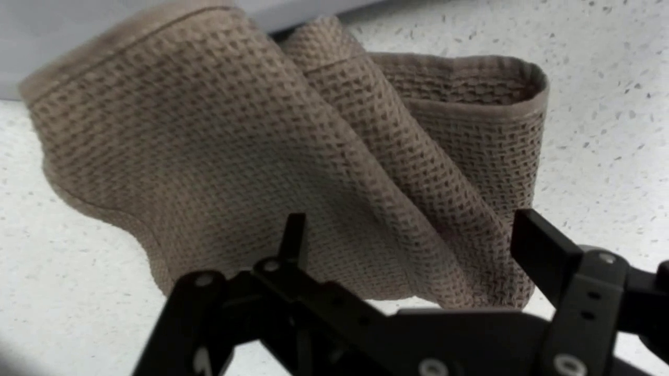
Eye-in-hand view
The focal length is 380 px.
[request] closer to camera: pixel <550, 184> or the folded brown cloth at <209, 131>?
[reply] Of pixel <550, 184> and the folded brown cloth at <209, 131>, the shallower in depth is the folded brown cloth at <209, 131>.
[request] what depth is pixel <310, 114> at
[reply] The scene depth at pixel <310, 114> is 0.130 meters.
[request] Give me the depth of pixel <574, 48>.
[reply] The distance from the camera to pixel <574, 48> comes out to 0.157 meters.
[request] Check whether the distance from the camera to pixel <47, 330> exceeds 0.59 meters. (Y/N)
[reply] N
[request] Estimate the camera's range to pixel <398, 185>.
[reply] From the look of it, pixel <398, 185> is 0.161 meters from the camera.
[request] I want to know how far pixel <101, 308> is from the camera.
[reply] The photo places pixel <101, 308> at a depth of 0.270 meters.
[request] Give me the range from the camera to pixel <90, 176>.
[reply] The distance from the camera to pixel <90, 176> is 0.157 meters.
